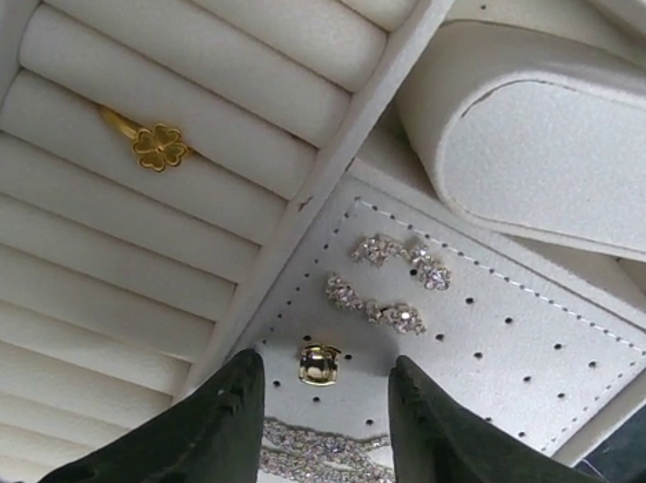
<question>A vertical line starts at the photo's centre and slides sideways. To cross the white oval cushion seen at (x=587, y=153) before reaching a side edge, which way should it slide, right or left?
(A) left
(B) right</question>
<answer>(B)</answer>
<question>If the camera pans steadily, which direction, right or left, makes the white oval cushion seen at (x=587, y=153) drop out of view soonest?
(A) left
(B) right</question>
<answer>(A)</answer>
